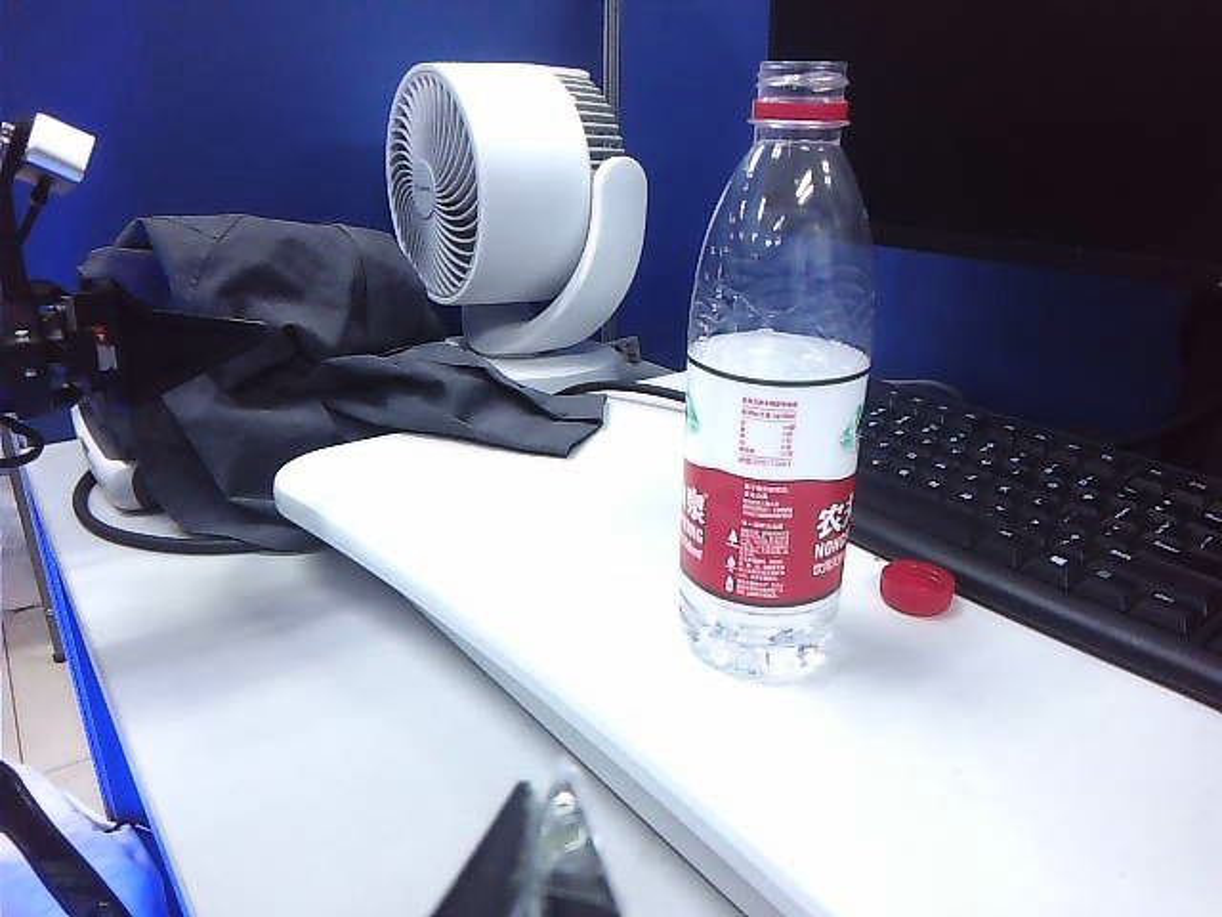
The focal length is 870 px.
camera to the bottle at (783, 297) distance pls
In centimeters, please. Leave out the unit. 28.7
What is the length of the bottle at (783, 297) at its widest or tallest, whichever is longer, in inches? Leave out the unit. 8.8
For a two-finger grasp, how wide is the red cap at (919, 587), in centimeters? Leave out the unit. 3.1
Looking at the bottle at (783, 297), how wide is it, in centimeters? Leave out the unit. 6.2
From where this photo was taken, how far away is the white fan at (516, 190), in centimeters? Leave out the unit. 67.2
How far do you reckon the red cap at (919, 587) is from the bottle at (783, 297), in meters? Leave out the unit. 0.175
